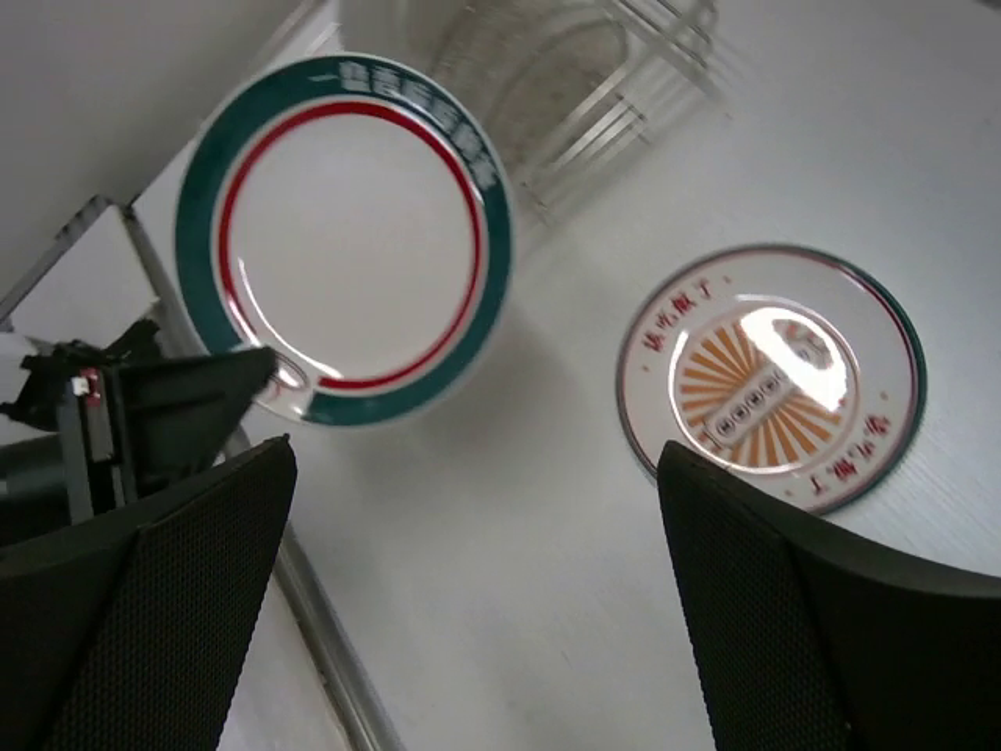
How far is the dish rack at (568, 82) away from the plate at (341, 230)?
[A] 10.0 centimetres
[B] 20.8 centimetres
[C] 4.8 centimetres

B

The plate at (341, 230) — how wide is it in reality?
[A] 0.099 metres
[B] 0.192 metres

B

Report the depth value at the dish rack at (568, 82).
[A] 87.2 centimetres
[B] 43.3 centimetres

B

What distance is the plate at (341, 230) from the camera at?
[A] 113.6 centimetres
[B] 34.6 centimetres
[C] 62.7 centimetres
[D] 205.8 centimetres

B

